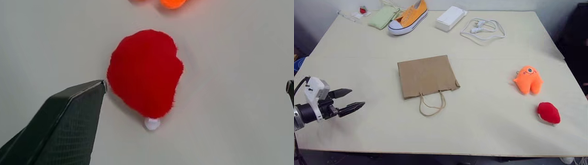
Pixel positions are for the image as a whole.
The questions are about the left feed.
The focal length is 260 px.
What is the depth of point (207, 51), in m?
0.278
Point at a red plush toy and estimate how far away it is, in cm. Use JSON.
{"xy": [146, 72], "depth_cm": 21.2}
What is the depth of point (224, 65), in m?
0.270
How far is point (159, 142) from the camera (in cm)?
22.7
